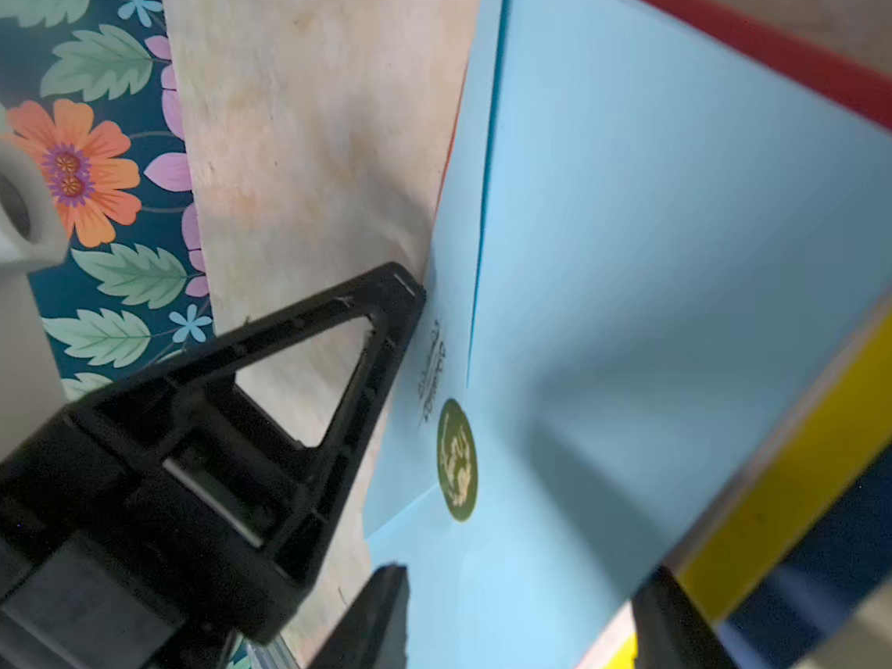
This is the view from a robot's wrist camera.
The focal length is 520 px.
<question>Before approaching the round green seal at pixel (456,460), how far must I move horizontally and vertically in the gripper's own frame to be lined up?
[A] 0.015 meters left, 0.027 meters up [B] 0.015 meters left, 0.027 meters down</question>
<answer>B</answer>
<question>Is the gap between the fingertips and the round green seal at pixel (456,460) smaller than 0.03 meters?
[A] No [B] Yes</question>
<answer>A</answer>
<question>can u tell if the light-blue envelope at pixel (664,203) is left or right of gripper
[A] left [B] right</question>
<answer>B</answer>
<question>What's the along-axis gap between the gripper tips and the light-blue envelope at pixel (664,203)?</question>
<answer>0.024 meters</answer>
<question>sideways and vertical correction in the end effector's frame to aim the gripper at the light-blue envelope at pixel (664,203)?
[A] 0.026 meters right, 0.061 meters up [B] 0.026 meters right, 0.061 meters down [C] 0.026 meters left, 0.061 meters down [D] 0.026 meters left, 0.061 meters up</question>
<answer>A</answer>
